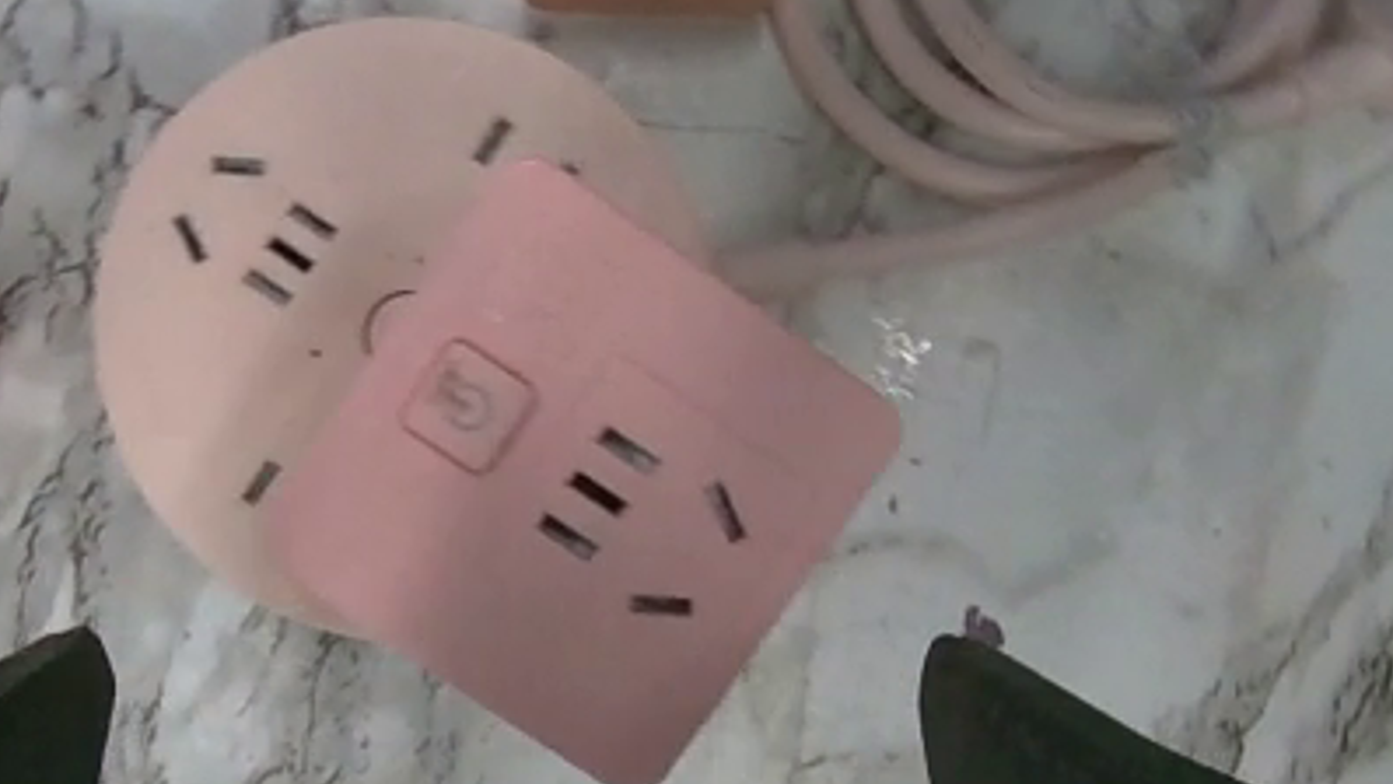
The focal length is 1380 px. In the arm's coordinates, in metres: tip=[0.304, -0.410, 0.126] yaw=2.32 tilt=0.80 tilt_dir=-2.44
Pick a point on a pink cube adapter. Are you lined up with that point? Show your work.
Pink cube adapter: pixel (582, 474)
Spot straight below the gripper: (512, 633)
Gap right in the picture ≈ 0.008 m
Gap up in the picture ≈ 0.019 m
Picture right, in the arm's axes = (cos(yaw), sin(yaw)) = (cos(2.32), sin(2.32)) = (-0.681, 0.732)
Picture up, in the arm's axes = (-sin(yaw), cos(yaw)) = (-0.732, -0.681)
Move = gap right × picture right + gap up × picture up = 0.008 × (-0.681, 0.732) + 0.019 × (-0.732, -0.681) = (-0.019, -0.007) m
New position = tip + move = (0.304, -0.410) + (-0.019, -0.007) = (0.285, -0.417) m
Distance to move = √((-0.019)² + (-0.007)²) = 0.02025 m
Lined up (within 0.02 m)? 0.02025 ≥ 0.02, so no
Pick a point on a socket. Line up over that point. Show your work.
Socket: pixel (278, 225)
Spot straight below the gripper: (512, 633)
Gap right in the picture ≈ -0.037 m
Gap up in the picture ≈ 0.055 m
Picture right, in the arm's axes = (cos(yaw), sin(yaw)) = (cos(2.32), sin(2.32)) = (-0.681, 0.732)
Picture up, in the arm's axes = (-sin(yaw), cos(yaw)) = (-0.732, -0.681)
Move = gap right × picture right + gap up × picture up = -0.037 × (-0.681, 0.732) + 0.055 × (-0.732, -0.681) = (-0.015, -0.065) m
New position = tip + move = (0.304, -0.410) + (-0.015, -0.065) = (0.289, -0.475) m
Distance to move = √((-0.015)² + (-0.065)²) = 0.067 m
Lined up before the move (within 0.02 m)? 0.067 ≥ 0.02, so no
